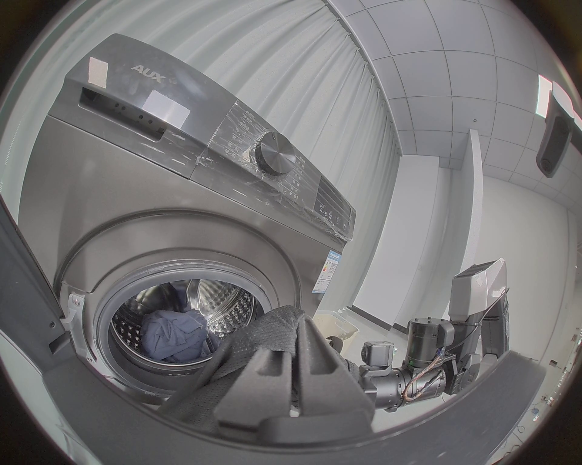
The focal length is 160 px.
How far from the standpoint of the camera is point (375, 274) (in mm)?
2139

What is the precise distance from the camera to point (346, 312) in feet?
6.77

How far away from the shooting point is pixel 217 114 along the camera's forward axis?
0.14 m

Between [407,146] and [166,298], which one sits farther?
[407,146]

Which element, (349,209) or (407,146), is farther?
(407,146)

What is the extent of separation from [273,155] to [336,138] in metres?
1.17

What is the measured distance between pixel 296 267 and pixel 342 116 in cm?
138.0

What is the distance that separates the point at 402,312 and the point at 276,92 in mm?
2790

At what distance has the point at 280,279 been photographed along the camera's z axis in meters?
0.29

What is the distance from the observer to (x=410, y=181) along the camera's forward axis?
2.21 m

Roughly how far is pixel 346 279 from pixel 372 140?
5.484 ft

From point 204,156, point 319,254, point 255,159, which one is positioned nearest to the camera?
point 204,156

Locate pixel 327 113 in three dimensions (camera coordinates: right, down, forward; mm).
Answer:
(276, -887, 983)

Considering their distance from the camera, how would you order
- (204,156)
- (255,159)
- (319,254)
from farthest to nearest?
(319,254)
(255,159)
(204,156)

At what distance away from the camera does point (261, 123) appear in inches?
7.31

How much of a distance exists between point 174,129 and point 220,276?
18.6 centimetres

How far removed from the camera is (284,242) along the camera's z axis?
262 mm

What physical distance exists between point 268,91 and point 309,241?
2.885 ft

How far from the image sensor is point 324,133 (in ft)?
3.31

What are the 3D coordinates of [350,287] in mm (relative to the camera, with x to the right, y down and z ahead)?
(796, 745, 1968)

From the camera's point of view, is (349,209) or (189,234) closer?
(189,234)

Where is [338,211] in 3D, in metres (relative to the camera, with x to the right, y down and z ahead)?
(0.105, -0.046, 0.341)

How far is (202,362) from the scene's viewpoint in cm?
28.7
